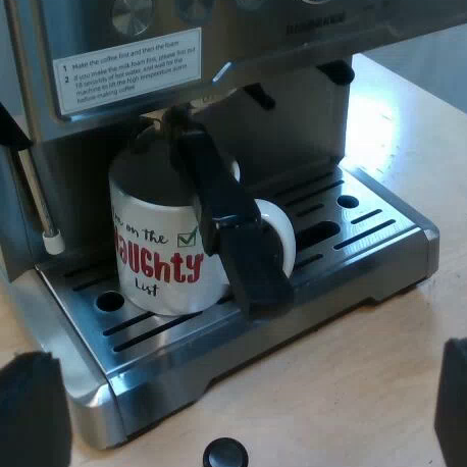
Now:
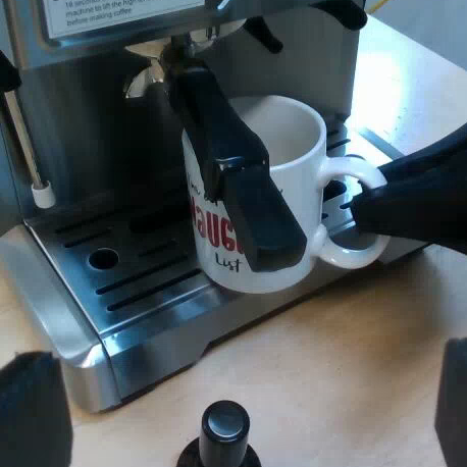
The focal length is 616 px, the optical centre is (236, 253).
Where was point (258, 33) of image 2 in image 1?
[253, 92]
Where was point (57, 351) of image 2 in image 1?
[67, 391]
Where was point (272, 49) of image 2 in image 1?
[266, 106]
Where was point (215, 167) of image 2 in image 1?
[212, 225]
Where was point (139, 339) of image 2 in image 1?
[144, 378]
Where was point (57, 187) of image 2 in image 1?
[67, 234]
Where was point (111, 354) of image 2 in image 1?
[117, 393]
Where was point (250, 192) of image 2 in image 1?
[243, 248]
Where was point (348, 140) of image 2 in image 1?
[342, 181]
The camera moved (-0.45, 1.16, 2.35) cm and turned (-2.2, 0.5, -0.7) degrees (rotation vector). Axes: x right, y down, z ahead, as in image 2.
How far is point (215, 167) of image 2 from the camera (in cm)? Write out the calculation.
Same point in image 1: (212, 225)
Lens distortion: small
Corrected for the turn = (212, 225) rotated by (2.2, -0.5, 0.7) degrees = (207, 201)
Disparity in y = 201 − 167 = 34 px
Pixels from centre = 201 − 253 = -52 px
Depth = (focal length × move down − pixels from centre × move ahead) / disparity = (616 × 1.16 − (-52) × 2.35) / 34 = (714.56 − (-122.2)) / 34 = 836.76 / 34 = 24.6 cm
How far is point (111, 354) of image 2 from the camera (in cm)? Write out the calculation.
Same point in image 1: (117, 393)
Lens distortion: small
Corrected for the turn = (117, 393) rotated by (2.2, -0.5, 0.7) degrees = (111, 367)
Disparity in y = 367 − 354 = 13 px
Pixels from centre = 367 − 253 = 114 px
Depth = (focal length × move down − pixels from centre × move ahead) / disparity = (616 × 1.16 − 114 × 2.35) / 13 = (714.56 − 267.9) / 13 = 446.66 / 13 = 34.4 cm
